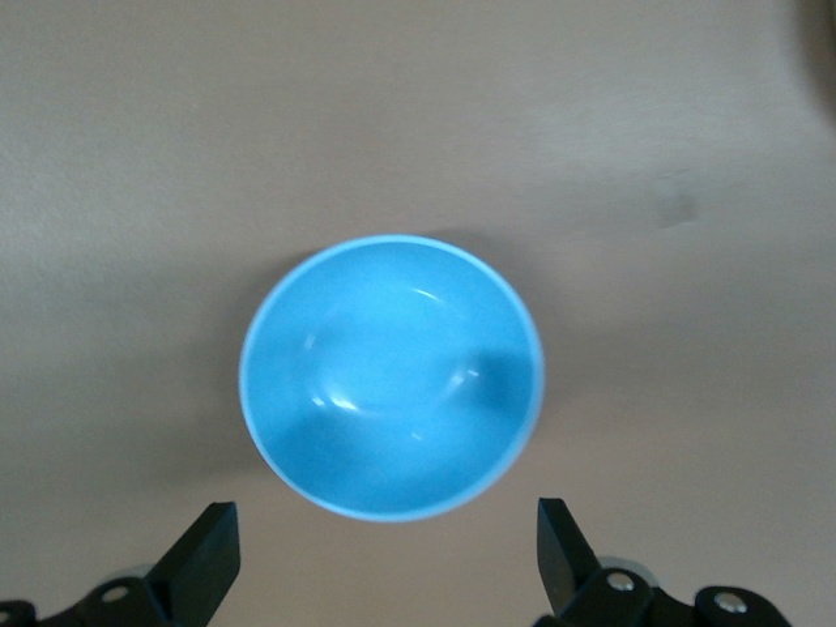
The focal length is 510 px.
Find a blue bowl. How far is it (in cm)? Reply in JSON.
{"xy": [389, 382], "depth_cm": 27.0}
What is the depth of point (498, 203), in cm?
26.8
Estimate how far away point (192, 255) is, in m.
0.255
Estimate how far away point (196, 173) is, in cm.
24.8
